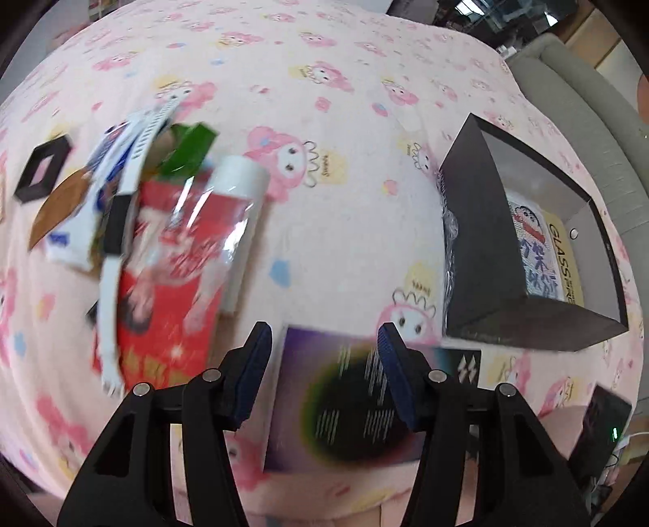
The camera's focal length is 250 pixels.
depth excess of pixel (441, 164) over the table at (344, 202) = 9.2cm
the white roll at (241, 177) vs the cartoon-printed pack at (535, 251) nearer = the white roll
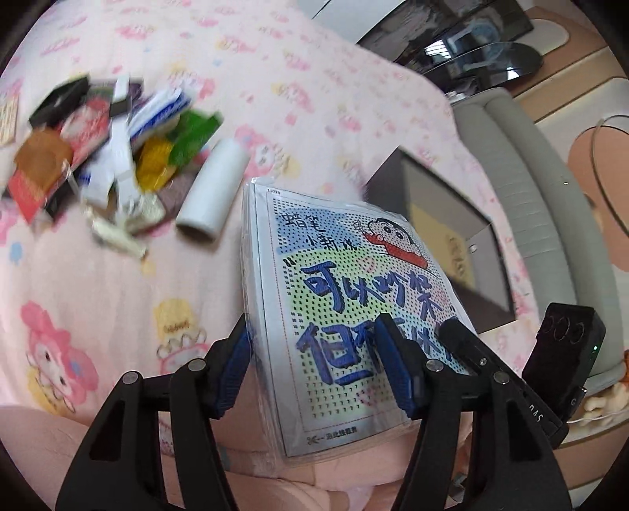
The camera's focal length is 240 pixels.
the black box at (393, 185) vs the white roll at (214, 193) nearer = the white roll
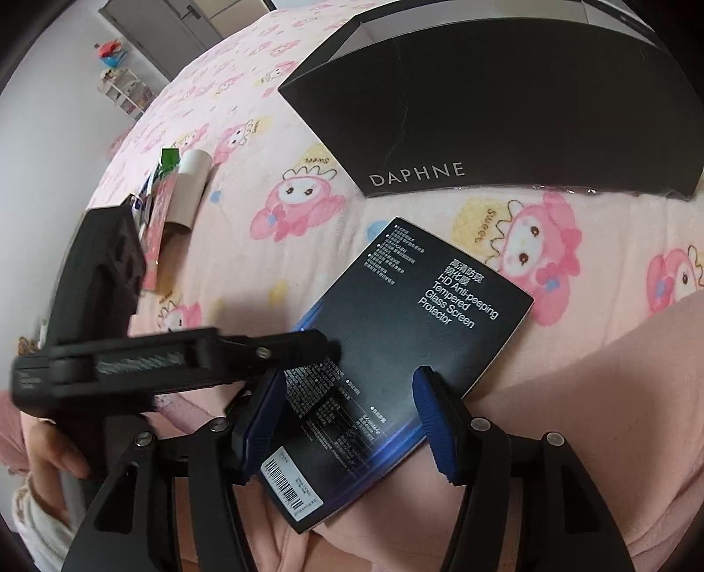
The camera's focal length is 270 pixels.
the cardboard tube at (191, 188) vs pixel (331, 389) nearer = pixel (331, 389)
